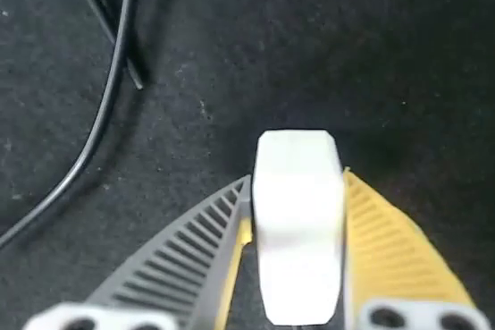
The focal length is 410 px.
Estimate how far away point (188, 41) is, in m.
0.115
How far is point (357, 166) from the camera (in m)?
0.122
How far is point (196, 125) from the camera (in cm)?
12.2
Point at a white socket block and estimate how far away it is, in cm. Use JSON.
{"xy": [298, 179], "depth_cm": 10.2}
